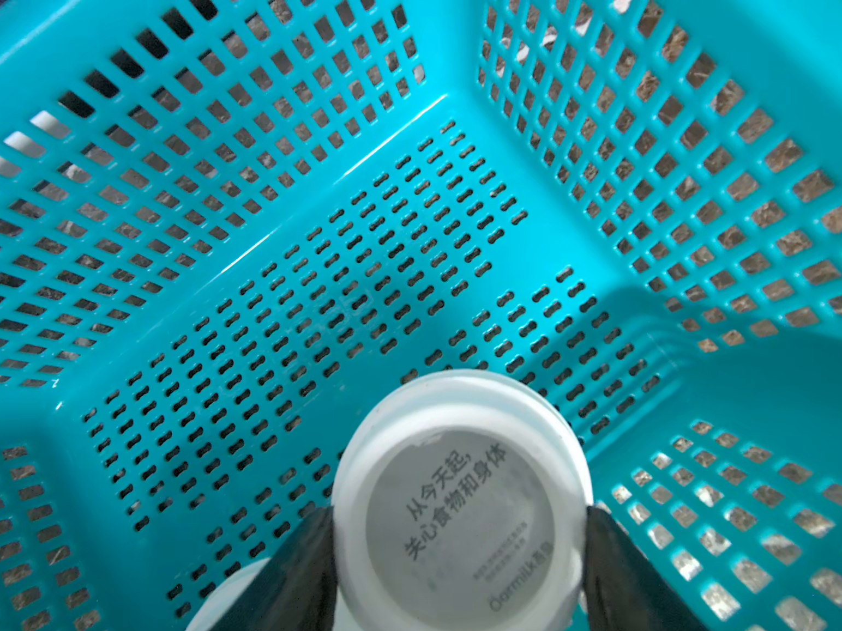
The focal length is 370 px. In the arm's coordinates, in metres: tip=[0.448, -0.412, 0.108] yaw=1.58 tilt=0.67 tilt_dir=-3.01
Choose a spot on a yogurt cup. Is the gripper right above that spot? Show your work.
Yogurt cup: at (458, 453)
Going straight down, the gripper lands at: (463, 521)
Gap right in the picture ≈ -0.001 m
Gap up in the picture ≈ 0.017 m
Picture right, in the arm's axes = (cos(yaw), sin(yaw)) = (cos(1.58), sin(1.58)) = (-0.009, 1.000)
Picture up, in the arm's axes = (-sin(yaw), cos(yaw)) = (-1.000, -0.009)
Move = gap right × picture right + gap up × picture up = -0.001 × (-0.009, 1.000) + 0.017 × (-1.000, -0.009) = (-0.017, -0.001) m
Goal = tip + move = (0.448, -0.412) + (-0.017, -0.001) = (0.431, -0.413) m
Distance to move = √((-0.017)² + (-0.001)²) = 0.017 m
Lined up (within 0.02 m)? 0.017 < 0.02, so yes
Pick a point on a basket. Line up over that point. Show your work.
Basket: at (685, 170)
Going straight down, the gripper lands at: (463, 521)
Gap right in the picture ≈ 0.073 m
Gap up in the picture ≈ 0.098 m
Picture right, in the arm's axes = (cos(yaw), sin(yaw)) = (cos(1.58), sin(1.58)) = (-0.009, 1.000)
Picture up, in the arm's axes = (-sin(yaw), cos(yaw)) = (-1.000, -0.009)
Move = gap right × picture right + gap up × picture up = 0.073 × (-0.009, 1.000) + 0.098 × (-1.000, -0.009) = (-0.099, 0.072) m
Goal = tip + move = (0.448, -0.412) + (-0.099, 0.072) = (0.349, -0.340) m
Distance to move = √((-0.099)² + 0.072²) = 0.122 m
Lined up already (within 0.02 m)? 0.122 ≥ 0.02, so no
